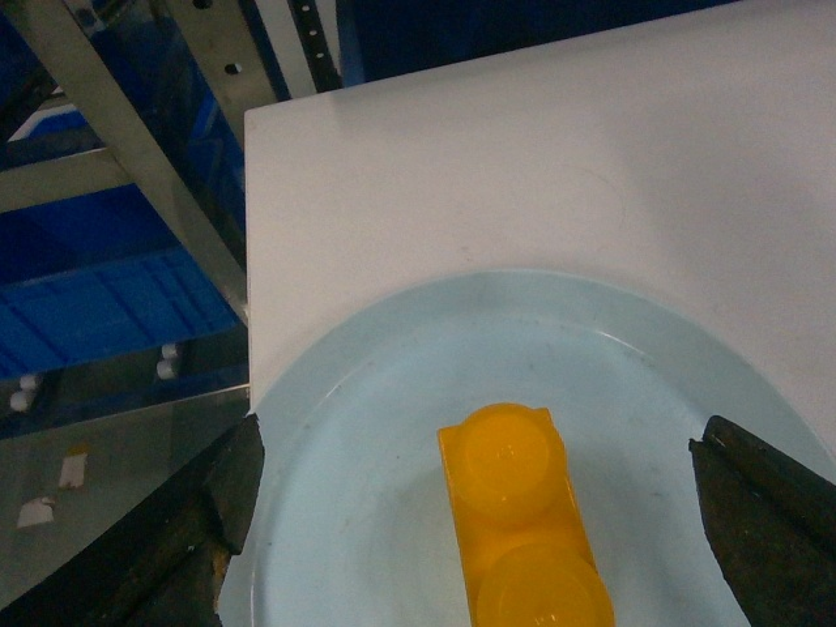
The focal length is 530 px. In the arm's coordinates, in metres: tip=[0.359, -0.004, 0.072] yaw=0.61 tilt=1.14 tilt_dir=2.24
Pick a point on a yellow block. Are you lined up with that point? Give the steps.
Yellow block: at (524, 545)
Where the gripper would land, going straight down: (475, 477)
Offset right in the picture ≈ 0.009 m
Offset up in the picture ≈ -0.013 m
Picture right, in the arm's axes = (cos(yaw), sin(yaw)) = (cos(0.61), sin(0.61)) = (0.820, 0.573)
Picture up, in the arm's axes = (-sin(yaw), cos(yaw)) = (-0.573, 0.820)
Move = offset right × picture right + offset up × picture up = 0.009 × (0.820, 0.573) + (-0.013) × (-0.573, 0.820) = (0.015, -0.006) m
Target = tip + move = (0.359, -0.004) + (0.015, -0.006) = (0.374, -0.010) m
Length of the move = √(0.015² + (-0.006)²) = 0.016 m
Lined up (within 0.02 m)? 0.016 < 0.02, so yes
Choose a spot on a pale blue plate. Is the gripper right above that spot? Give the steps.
Pale blue plate: at (353, 541)
Where the gripper would land, going straight down: (475, 477)
Offset right in the picture ≈ -0.042 m
Offset up in the picture ≈ 0.001 m
Picture right, in the arm's axes = (cos(yaw), sin(yaw)) = (cos(0.61), sin(0.61)) = (0.820, 0.573)
Picture up, in the arm's axes = (-sin(yaw), cos(yaw)) = (-0.573, 0.820)
Move = offset right × picture right + offset up × picture up = -0.042 × (0.820, 0.573) + 0.001 × (-0.573, 0.820) = (-0.035, -0.023) m
Target = tip + move = (0.359, -0.004) + (-0.035, -0.023) = (0.324, -0.027) m
Length of the move = √((-0.035)² + (-0.023)²) = 0.042 m
Lined up (within 0.02 m)? 0.042 ≥ 0.02, so no
